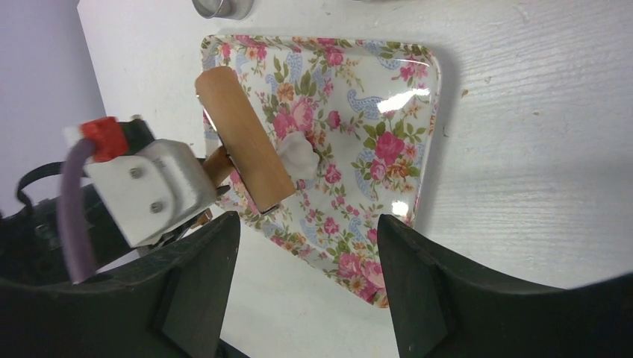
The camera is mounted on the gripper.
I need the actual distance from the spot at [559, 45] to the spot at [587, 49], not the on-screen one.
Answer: roughly 1.2 cm
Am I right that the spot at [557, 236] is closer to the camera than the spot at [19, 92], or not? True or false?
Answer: true
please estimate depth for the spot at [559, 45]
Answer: roughly 16.7 cm
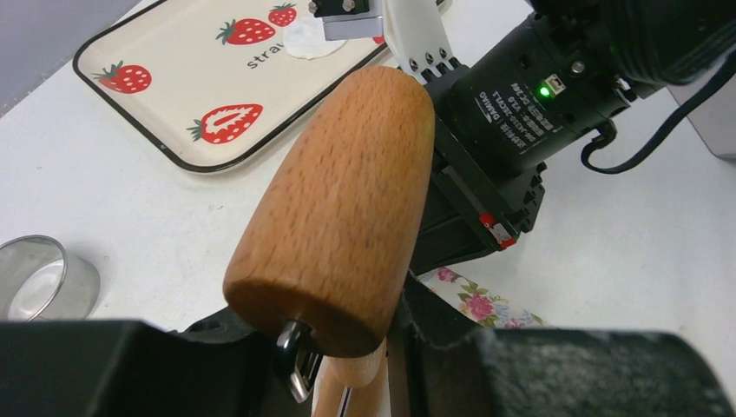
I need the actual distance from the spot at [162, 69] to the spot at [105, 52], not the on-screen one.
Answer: roughly 7.6 cm
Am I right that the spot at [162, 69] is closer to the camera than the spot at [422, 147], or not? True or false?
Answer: false
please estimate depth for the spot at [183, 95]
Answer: roughly 36.6 cm
